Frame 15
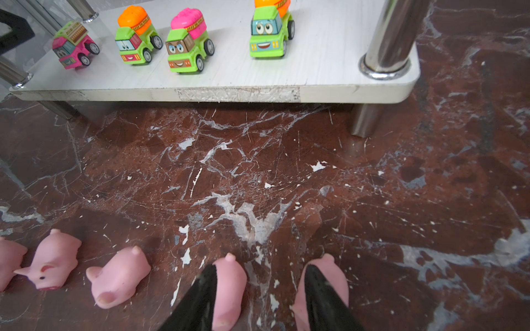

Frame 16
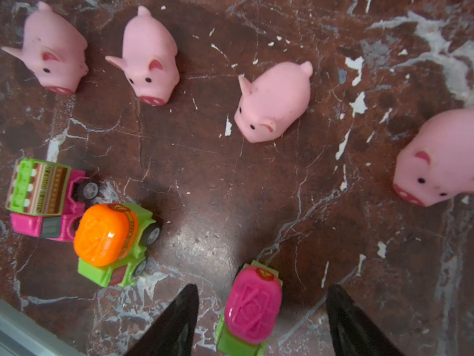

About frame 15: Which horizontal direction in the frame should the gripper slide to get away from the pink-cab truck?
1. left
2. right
2
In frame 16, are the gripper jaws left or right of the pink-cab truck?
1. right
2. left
1
